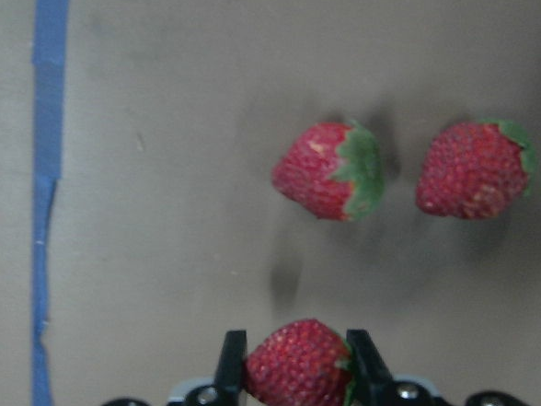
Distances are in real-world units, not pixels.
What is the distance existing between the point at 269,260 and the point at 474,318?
3.51 inches

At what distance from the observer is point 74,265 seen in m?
0.163

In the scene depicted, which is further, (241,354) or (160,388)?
(160,388)

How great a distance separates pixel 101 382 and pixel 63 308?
3.8 centimetres

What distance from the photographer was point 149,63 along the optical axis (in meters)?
0.140

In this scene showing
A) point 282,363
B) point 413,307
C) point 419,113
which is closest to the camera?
point 282,363

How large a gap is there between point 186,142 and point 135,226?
0.123 feet

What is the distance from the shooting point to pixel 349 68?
143 millimetres

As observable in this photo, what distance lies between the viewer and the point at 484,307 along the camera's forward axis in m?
0.176

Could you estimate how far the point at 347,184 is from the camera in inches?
4.97

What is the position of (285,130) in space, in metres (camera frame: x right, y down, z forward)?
(0.005, -0.025, 0.149)

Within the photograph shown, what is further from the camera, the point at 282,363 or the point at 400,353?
the point at 400,353

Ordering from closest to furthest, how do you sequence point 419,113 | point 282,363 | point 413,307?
point 282,363 → point 419,113 → point 413,307

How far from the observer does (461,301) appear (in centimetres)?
17.5

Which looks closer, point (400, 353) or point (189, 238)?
point (189, 238)

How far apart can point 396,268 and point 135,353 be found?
112 mm

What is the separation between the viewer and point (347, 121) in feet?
0.489

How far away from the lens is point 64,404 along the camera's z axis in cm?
18.5

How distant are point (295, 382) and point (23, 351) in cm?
12.1

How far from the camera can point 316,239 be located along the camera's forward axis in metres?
0.163

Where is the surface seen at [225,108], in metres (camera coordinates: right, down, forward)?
(-0.015, -0.032, 0.145)

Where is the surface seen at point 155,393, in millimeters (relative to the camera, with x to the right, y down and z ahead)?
(-50, 83, 184)

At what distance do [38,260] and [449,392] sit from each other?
0.181 metres
